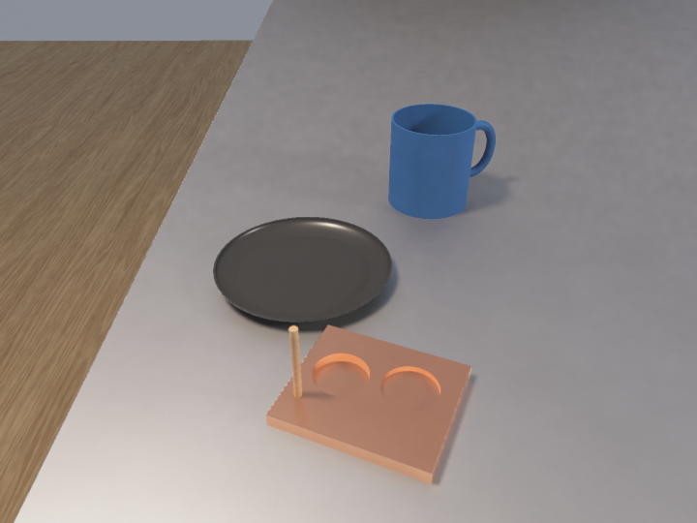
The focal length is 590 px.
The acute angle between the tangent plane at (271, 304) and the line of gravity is 89°.
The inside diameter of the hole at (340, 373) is 4.1 centimeters.
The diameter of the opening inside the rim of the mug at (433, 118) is 8.1 centimeters.
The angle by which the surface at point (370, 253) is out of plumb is 70°.
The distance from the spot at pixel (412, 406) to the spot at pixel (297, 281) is 16.8 centimeters.
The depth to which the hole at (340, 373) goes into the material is 0.8 centimeters.
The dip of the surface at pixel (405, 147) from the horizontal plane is 90°.
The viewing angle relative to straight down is 55°.
